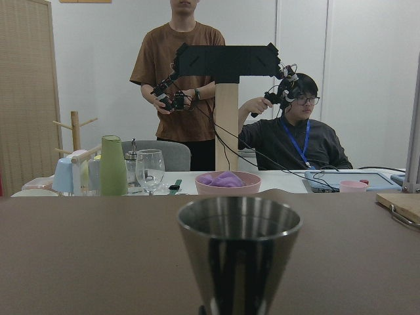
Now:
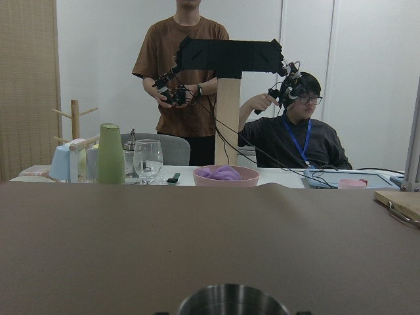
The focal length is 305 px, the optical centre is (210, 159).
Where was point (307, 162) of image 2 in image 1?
[307, 163]
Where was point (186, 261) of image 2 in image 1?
[192, 275]
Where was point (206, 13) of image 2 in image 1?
[200, 18]
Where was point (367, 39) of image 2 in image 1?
[363, 37]
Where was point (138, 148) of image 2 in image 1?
[140, 158]
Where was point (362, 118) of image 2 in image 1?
[361, 116]
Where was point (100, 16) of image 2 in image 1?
[95, 24]
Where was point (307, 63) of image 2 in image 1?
[303, 63]
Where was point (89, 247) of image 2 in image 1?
[96, 264]
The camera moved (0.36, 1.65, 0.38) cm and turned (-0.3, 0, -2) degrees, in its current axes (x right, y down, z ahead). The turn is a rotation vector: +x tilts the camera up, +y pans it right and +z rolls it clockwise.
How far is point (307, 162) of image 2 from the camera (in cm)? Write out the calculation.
Same point in image 1: (307, 163)
Lens distortion: small
Corrected for the turn = (307, 163) rotated by (0.3, 0, 2) degrees = (307, 165)
Disparity in y = 165 - 162 = 3 px, too small to triangulate
Depth ≈ 157.3 cm
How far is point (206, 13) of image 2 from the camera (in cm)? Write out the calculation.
Same point in image 1: (200, 18)
Lens distortion: small
Corrected for the turn = (200, 18) rotated by (0.3, 0, 2) degrees = (205, 16)
Disparity in y = 16 - 13 = 3 px, too small to triangulate
Depth ≈ 242.7 cm
